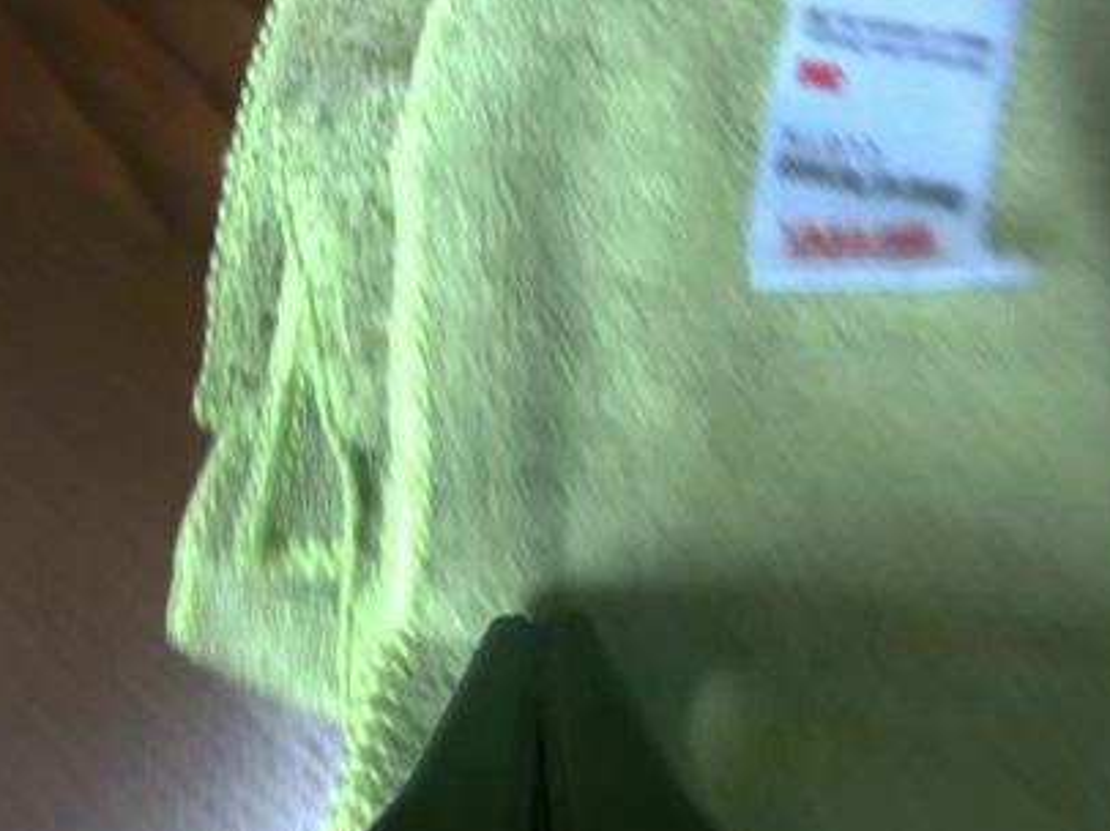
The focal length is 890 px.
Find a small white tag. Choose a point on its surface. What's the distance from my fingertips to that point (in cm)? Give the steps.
Where the fingertips would meet: at (525, 679), depth ≈ 9.5 cm
Small white tag: at (878, 148), depth ≈ 12.0 cm
Forward = object depth − fingertip depth = 12.0 − 9.5 = 2.5 cm
Right of the fingertips ≈ 4.8 cm
Down from the fingertips ≈ -6.3 cm
Straight-line distance = √(forward² + right² + down²) = √(2.5² + 4.8² + (-6.3)²) = 8.3 cm
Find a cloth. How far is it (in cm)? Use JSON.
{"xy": [969, 545], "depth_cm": 11.2}
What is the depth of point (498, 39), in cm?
13.0
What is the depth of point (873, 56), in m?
0.12
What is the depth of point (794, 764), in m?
0.11
